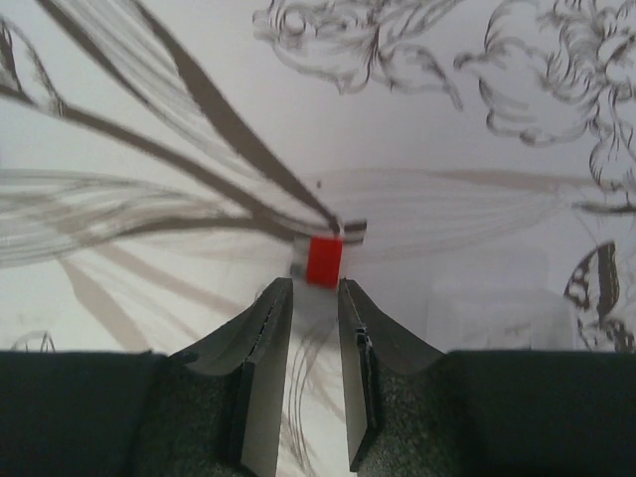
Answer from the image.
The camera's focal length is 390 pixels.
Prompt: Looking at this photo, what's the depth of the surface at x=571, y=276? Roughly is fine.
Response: approx. 16 centimetres

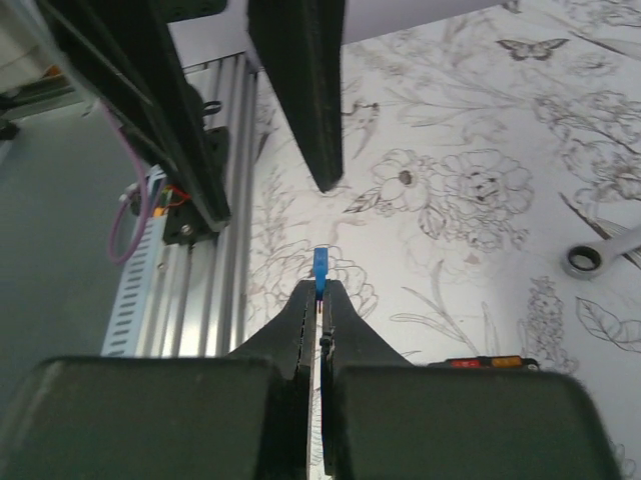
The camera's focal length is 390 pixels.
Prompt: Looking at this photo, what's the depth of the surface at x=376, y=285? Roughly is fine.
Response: approx. 38 centimetres

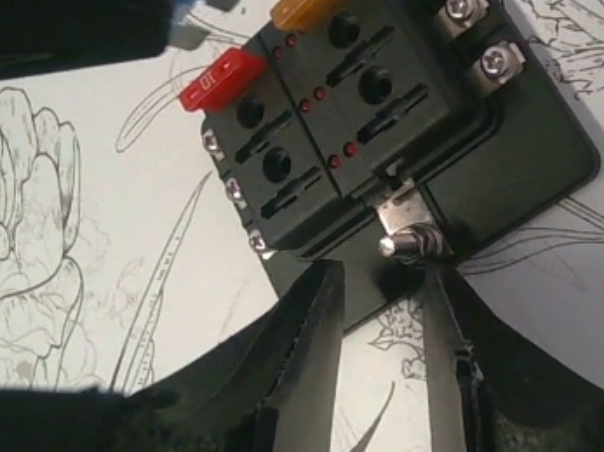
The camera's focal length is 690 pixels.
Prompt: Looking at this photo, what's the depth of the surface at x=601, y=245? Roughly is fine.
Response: approx. 13 centimetres

